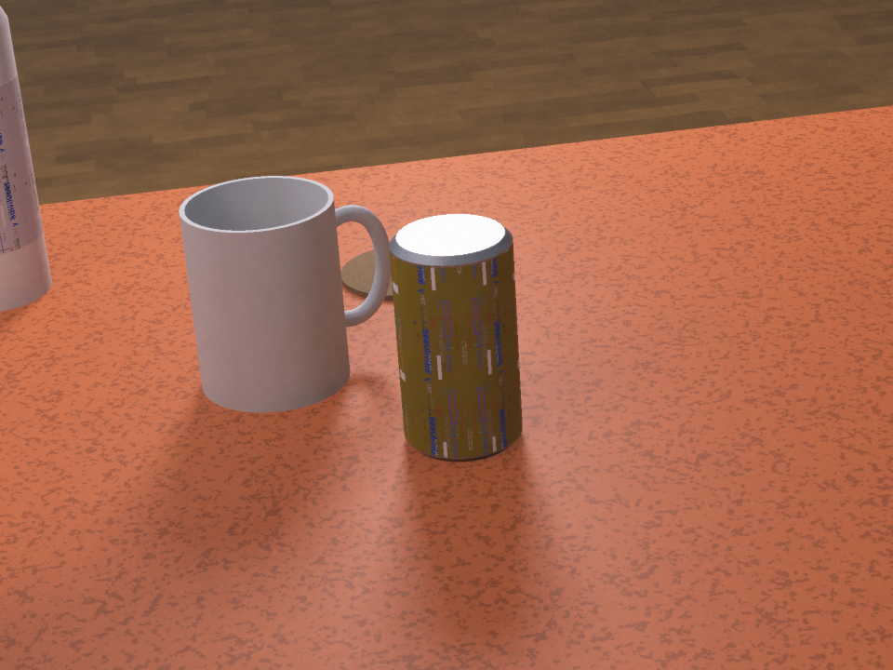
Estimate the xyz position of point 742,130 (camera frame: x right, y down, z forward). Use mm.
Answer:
(234, -161, 1473)

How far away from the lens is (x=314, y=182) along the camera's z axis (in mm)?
1100

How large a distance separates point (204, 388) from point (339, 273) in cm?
10.8

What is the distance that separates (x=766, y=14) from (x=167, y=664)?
134.76 inches

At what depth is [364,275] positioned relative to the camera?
1246 mm

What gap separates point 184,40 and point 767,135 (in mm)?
2882

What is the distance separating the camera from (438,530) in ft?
3.121

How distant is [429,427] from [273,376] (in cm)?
11.5

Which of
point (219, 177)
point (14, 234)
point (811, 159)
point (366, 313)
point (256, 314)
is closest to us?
point (256, 314)

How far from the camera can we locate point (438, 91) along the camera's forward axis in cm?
371.7

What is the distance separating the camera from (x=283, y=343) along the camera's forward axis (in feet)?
3.496

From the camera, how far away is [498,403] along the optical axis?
1.003 meters

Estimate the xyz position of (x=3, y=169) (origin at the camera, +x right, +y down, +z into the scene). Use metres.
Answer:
(-0.287, -0.107, 1.207)

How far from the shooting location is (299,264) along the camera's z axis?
105.2cm

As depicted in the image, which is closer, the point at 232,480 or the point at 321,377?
the point at 232,480

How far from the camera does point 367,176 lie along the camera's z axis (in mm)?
1432

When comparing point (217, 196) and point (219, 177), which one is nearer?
point (217, 196)
